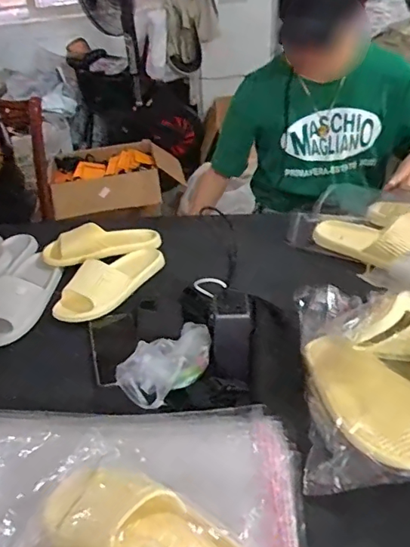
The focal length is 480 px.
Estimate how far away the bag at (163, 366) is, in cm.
69.1
